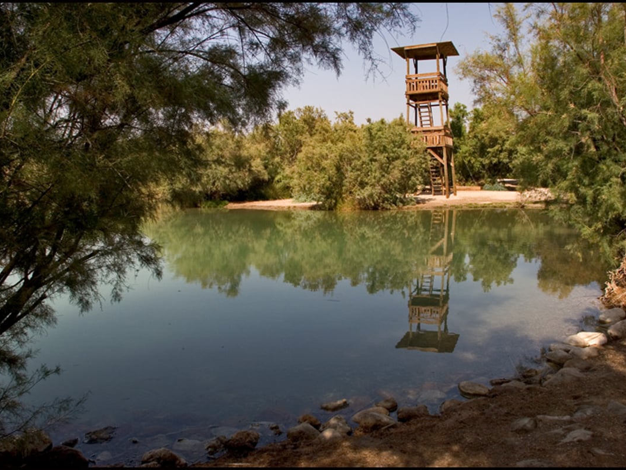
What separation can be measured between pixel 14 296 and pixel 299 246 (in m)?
12.2

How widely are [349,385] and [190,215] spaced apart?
21659mm

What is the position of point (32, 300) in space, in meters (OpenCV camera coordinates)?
(-2.21, 0.51, 4.40)

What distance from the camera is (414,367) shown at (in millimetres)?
6357

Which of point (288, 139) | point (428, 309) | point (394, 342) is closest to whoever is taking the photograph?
point (394, 342)

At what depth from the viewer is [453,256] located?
13.8m

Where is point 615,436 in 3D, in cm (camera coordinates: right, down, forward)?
(194, 129, 355)

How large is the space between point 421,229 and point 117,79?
1565cm

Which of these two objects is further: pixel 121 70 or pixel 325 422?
pixel 325 422

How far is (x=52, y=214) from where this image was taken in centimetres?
388

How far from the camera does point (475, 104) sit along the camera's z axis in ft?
55.7

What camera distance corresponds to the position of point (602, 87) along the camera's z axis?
25.4ft

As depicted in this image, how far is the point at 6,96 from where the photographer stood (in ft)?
11.0

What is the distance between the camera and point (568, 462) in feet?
10.5

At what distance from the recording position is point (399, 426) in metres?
4.66

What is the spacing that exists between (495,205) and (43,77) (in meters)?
23.3

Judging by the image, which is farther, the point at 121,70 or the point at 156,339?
the point at 156,339

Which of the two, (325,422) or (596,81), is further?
(596,81)

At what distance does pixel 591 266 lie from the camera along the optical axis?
1171 cm

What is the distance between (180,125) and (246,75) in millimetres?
880

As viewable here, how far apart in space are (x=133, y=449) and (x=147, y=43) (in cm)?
321

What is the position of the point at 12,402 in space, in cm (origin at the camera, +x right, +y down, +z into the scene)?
(-217, 120, 403)

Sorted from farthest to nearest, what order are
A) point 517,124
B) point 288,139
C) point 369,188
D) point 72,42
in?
point 288,139, point 369,188, point 517,124, point 72,42
